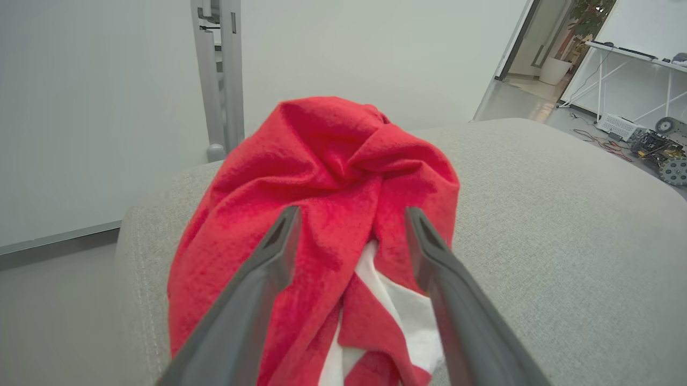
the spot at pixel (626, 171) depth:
57 centimetres
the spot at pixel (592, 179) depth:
49 centimetres
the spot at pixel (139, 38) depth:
42 centimetres
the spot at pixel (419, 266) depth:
9 centimetres
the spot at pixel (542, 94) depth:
333 centimetres
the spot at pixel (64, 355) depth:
41 centimetres
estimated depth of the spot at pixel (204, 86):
52 centimetres
